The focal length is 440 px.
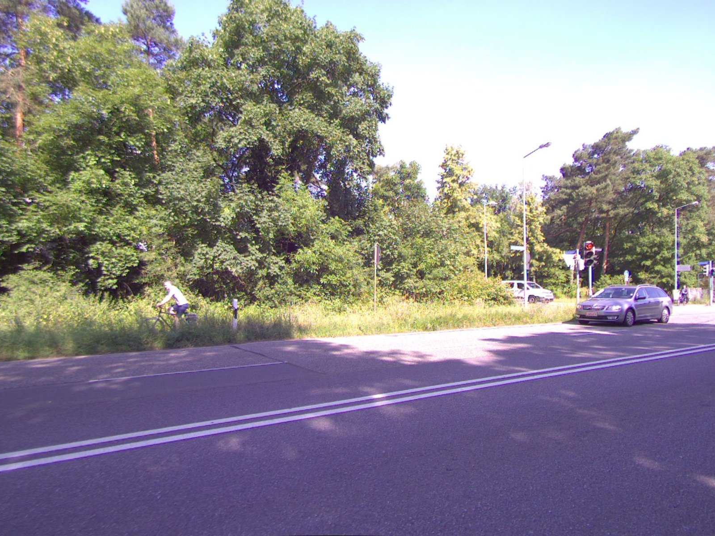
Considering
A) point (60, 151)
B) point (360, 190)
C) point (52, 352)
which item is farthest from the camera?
point (360, 190)

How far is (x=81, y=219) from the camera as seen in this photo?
47.7 ft

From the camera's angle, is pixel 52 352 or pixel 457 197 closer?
pixel 52 352

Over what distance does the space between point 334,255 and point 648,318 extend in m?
12.3

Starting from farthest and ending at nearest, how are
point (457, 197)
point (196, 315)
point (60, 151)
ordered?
point (457, 197), point (60, 151), point (196, 315)

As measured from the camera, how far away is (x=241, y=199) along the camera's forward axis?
15351 millimetres

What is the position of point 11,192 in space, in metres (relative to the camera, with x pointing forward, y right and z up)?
(17.59, -14.38, 3.01)

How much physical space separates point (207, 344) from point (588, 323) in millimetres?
12545

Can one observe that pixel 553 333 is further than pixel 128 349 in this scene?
Yes

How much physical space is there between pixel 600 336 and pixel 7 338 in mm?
13519

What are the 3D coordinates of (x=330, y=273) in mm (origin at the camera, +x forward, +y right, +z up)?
(18197, -1114, -218)

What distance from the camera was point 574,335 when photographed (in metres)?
11.7

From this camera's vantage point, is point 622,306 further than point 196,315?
Yes

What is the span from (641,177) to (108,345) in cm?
4898

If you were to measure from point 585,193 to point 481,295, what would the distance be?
90.8 ft

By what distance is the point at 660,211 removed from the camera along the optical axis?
144 feet

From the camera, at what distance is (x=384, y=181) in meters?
36.1

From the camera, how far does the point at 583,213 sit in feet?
159

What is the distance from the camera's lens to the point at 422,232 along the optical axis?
80.0 feet

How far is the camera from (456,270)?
2578 cm

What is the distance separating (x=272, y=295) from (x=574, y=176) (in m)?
40.7

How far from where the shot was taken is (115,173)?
17.0 metres

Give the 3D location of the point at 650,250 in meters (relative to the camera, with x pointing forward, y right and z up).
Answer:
(44.52, 28.54, 1.58)
